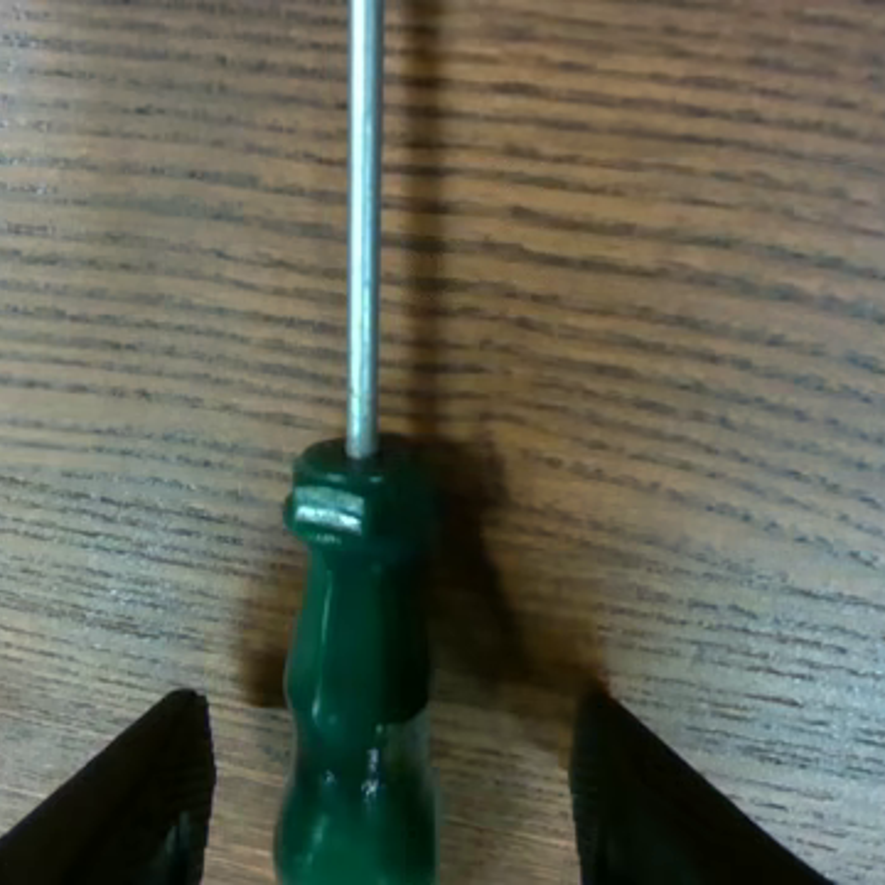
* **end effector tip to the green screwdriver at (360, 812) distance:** 0.011 meters
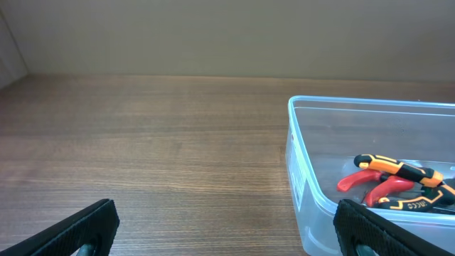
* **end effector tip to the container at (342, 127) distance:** 0.289 meters
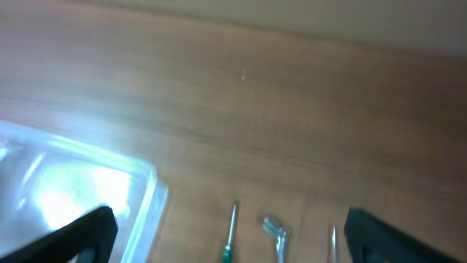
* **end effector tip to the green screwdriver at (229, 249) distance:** 0.246 meters
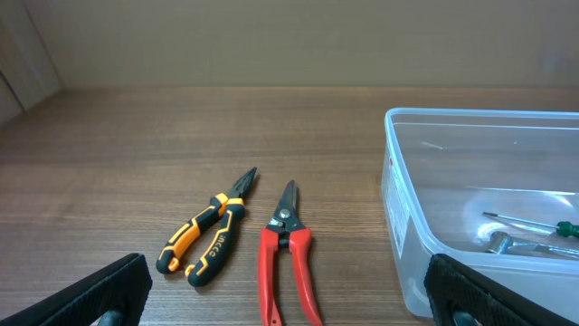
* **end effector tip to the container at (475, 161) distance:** 0.310 meters
